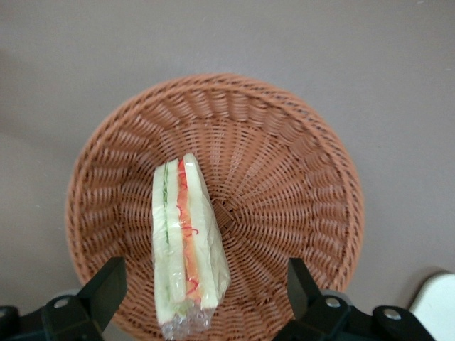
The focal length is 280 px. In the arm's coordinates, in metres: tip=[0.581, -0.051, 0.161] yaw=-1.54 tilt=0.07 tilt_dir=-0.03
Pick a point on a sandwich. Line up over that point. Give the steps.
Sandwich: pixel (187, 244)
Spot straight below the gripper: (215, 218)
Offset right in the picture ~ -0.023 m
Offset up in the picture ~ -0.014 m
Picture right, in the arm's axes = (cos(yaw), sin(yaw)) = (cos(-1.54), sin(-1.54)) = (0.031, -1.000)
Picture up, in the arm's axes = (-sin(yaw), cos(yaw)) = (1.000, 0.031)
Move = offset right * picture right + offset up * picture up = -0.023 * (0.031, -1.000) + (-0.014) * (1.000, 0.031) = (-0.015, 0.023) m
New position = tip + move = (0.581, -0.051) + (-0.015, 0.023) = (0.566, -0.028) m
Distance to move = sqrt((-0.015)**2 + 0.023**2) = 0.027 m
Lined up before the move (within 0.02 m)? 0.027 >= 0.02, so no
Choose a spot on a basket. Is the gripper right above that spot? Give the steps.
Basket: pixel (285, 178)
Spot straight below the gripper: (215, 218)
Offset right in the picture ~ 0.076 m
Offset up in the picture ~ 0.032 m
Picture right, in the arm's axes = (cos(yaw), sin(yaw)) = (cos(-1.54), sin(-1.54)) = (0.031, -1.000)
Picture up, in the arm's axes = (-sin(yaw), cos(yaw)) = (1.000, 0.031)
Move = offset right * picture right + offset up * picture up = 0.076 * (0.031, -1.000) + 0.032 * (1.000, 0.031) = (0.034, -0.075) m
New position = tip + move = (0.581, -0.051) + (0.034, -0.075) = (0.615, -0.126) m
Distance to move = sqrt(0.034**2 + (-0.075)**2) = 0.082 m
Lined up (within 0.02 m)? 0.082 >= 0.02, so no
